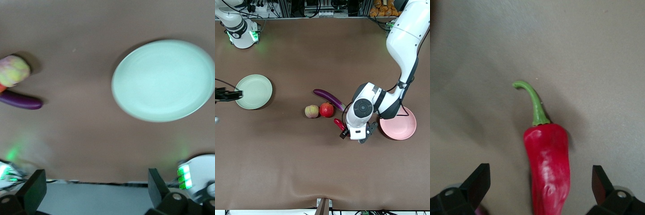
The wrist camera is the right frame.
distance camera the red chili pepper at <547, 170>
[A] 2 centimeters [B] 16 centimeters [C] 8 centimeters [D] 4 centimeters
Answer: B
